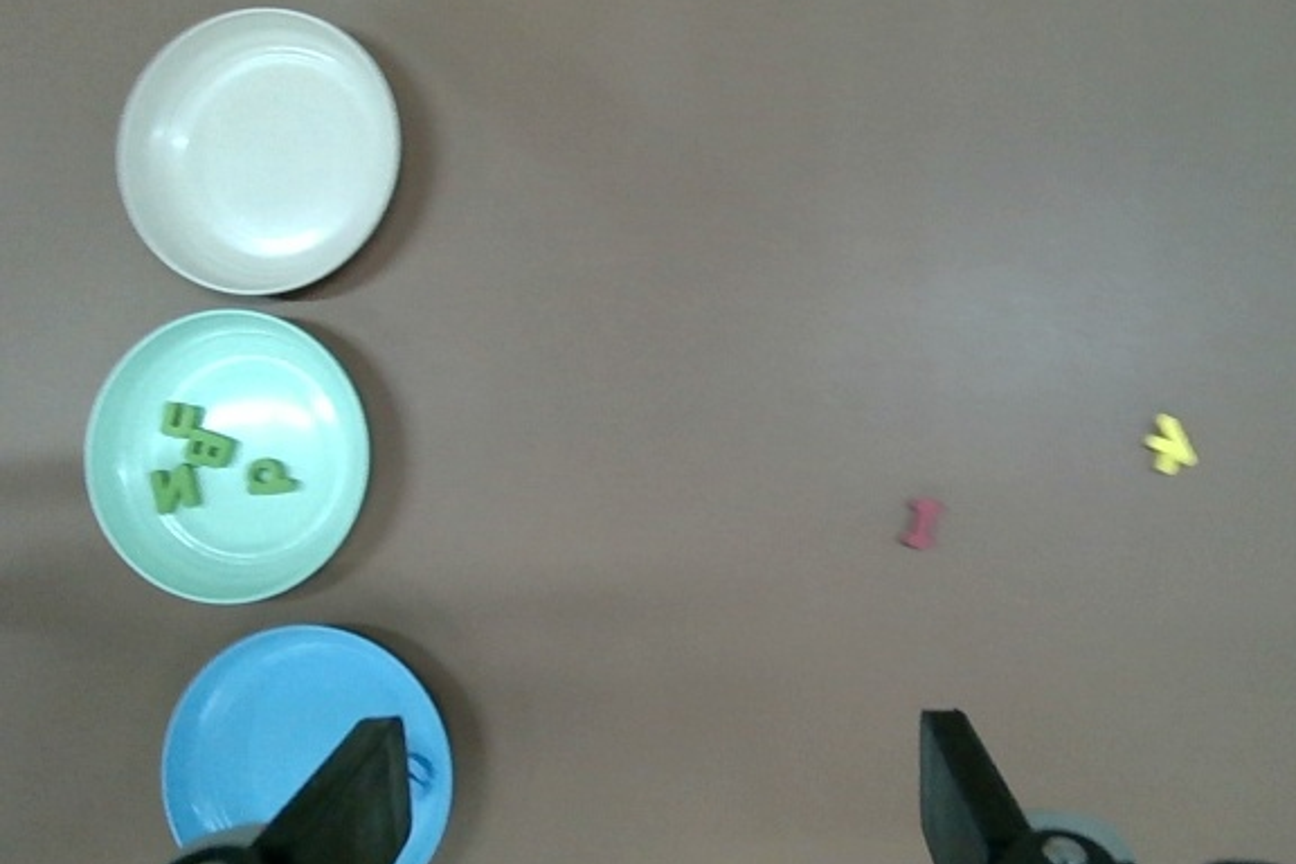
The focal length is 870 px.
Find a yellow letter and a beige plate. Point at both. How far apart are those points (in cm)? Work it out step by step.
Yellow letter: at (1166, 446), depth ≈ 56.3 cm
Beige plate: at (259, 151), depth ≈ 61.1 cm
Gap in the image plane ≈ 64.9 cm
Depth gap = 61.1 - 56.3 = 4.8 cm
Straight-line distance = √(gap in the image plane² + depth gap²) = √(64.9² + 4.8²) = 65.1 cm
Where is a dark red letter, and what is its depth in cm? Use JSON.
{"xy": [921, 520], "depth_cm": 57.1}
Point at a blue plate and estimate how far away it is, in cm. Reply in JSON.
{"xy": [291, 748], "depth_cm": 59.7}
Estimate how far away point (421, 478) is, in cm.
60.1
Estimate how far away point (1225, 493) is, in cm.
56.4
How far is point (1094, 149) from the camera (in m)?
0.579
